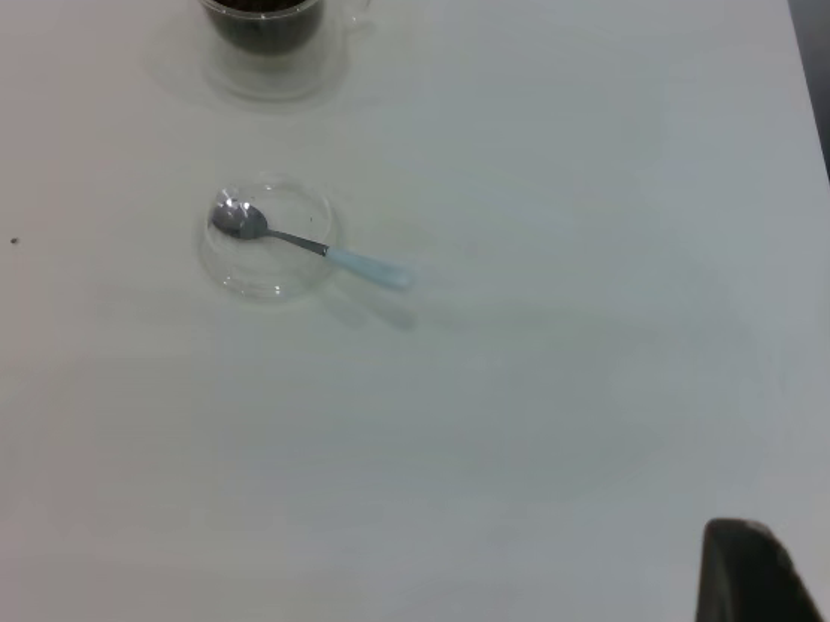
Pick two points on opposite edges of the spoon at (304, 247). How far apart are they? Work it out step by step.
Actual size ~ 12.6 cm
Edges: (214, 208), (402, 289)
Apparent size = sqrt((402 - 214)**2 + (289 - 208)**2) = 205 px
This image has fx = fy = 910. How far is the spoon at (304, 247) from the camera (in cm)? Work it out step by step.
Distance = focal length * actual size / apparent size = 910 * 12.6 / 205 = 55.9 cm
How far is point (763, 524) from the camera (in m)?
0.490
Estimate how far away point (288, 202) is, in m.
0.576
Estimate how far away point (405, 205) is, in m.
0.582
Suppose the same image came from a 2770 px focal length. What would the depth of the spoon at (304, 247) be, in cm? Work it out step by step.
Distance = focal length * actual size / apparent size = 2770 * 12.6 / 205 = 170.3 cm
